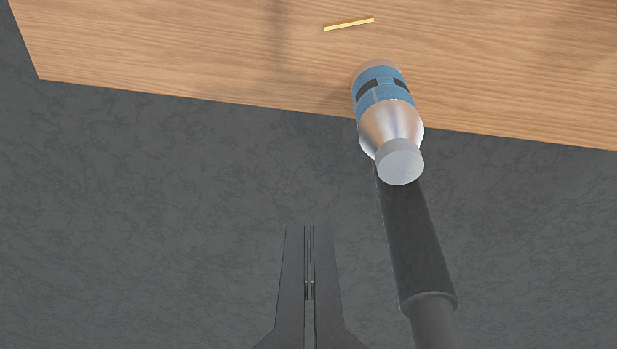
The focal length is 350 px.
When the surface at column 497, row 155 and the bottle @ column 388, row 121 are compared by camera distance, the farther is the surface at column 497, row 155.
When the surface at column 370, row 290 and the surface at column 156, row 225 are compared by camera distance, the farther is the surface at column 370, row 290.
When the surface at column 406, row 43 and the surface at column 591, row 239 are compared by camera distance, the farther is the surface at column 591, row 239.
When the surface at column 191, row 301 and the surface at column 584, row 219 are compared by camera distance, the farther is the surface at column 191, row 301.
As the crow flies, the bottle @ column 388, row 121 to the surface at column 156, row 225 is 5 feet.
